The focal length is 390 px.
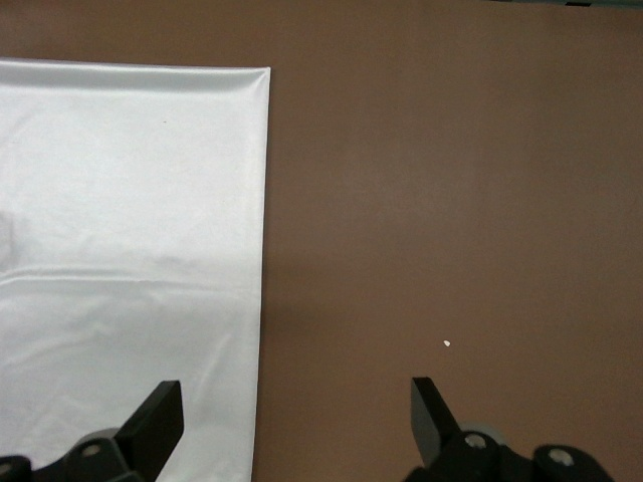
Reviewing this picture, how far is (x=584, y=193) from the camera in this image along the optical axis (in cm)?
58.5

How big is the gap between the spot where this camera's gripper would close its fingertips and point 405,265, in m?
0.452

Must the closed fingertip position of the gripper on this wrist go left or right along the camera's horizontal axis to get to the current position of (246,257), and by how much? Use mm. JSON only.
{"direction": "left", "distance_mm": 108}

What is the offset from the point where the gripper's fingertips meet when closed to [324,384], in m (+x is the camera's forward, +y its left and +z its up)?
(0.443, -0.011, -0.162)

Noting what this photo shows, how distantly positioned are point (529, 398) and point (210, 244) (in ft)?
1.811

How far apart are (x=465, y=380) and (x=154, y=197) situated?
559 millimetres

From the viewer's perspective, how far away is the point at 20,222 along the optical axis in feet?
1.959

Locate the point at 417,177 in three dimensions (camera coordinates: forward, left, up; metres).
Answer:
(0.587, -0.141, 0.099)

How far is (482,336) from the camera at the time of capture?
59.9cm

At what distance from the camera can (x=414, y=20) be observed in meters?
0.574

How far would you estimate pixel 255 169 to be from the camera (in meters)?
0.589

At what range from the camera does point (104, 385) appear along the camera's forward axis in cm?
61.0

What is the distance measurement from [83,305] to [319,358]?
0.379m

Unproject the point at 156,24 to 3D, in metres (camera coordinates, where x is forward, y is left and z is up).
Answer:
(0.579, 0.252, 0.328)

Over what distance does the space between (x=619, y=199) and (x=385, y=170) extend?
35.9 cm

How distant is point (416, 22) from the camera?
57.5 centimetres

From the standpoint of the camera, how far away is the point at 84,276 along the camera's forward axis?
0.601 metres

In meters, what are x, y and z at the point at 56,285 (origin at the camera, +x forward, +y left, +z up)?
(0.602, 0.418, -0.067)

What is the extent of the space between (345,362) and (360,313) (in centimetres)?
8.0

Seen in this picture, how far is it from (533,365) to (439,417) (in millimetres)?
580

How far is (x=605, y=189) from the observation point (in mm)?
584

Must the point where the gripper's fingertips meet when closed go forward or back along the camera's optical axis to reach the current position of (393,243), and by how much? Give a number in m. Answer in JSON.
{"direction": "forward", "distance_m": 0.430}
